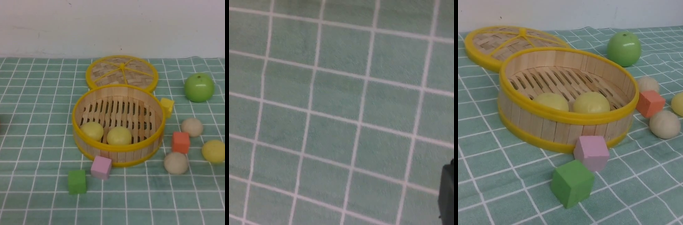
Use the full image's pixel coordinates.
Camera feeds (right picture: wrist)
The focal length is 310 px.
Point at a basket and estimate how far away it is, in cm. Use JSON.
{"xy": [565, 116], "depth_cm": 39.1}
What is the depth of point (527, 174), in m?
0.375
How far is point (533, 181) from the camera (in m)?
0.368
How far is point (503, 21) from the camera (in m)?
0.714
